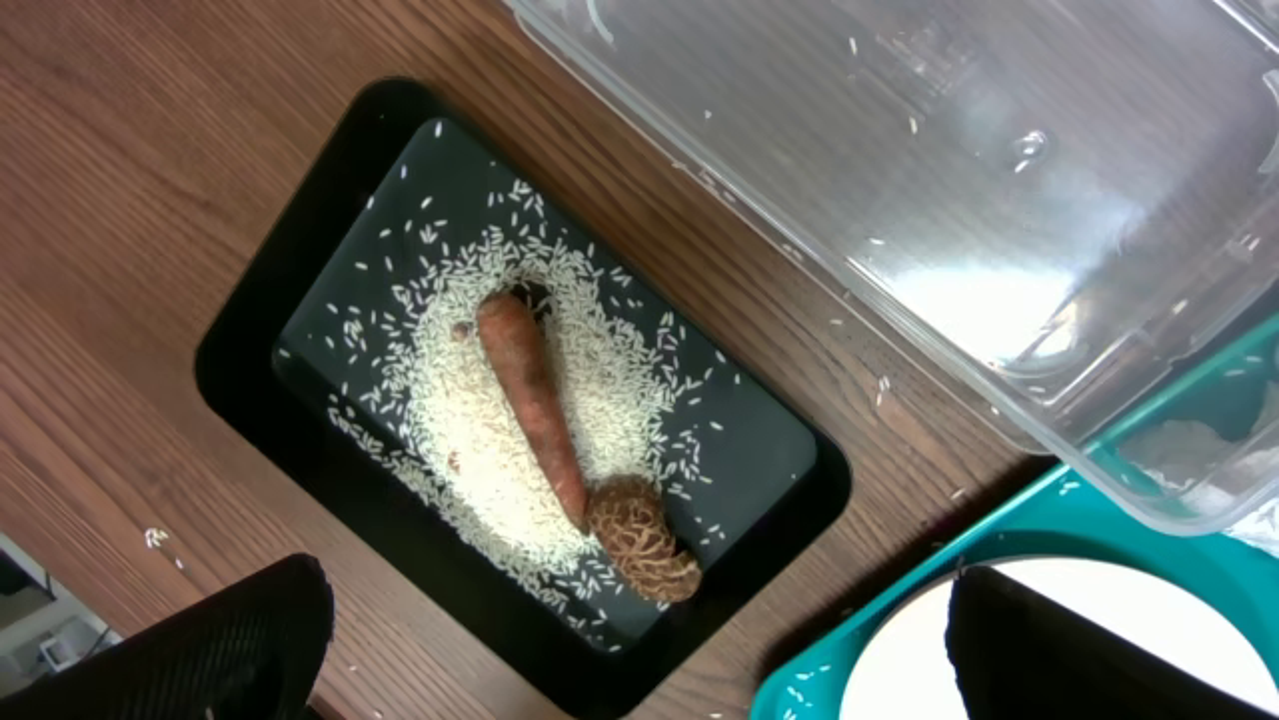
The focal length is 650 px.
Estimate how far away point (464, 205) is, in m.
0.310
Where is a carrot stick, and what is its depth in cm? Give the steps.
Position in the image: (504, 319)
Endpoints: (494, 297), (586, 527)
Size in the image = sqrt((586 - 494)**2 + (527 - 297)**2) = 248 px
Actual size ~ 12.0 cm
Depth = focal length * actual size / size in the image = 650 * 12.0 / 248 = 31.5 cm
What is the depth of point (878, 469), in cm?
30.9
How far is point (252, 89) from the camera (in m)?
0.316
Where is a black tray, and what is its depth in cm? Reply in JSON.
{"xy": [272, 377], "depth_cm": 34.6}
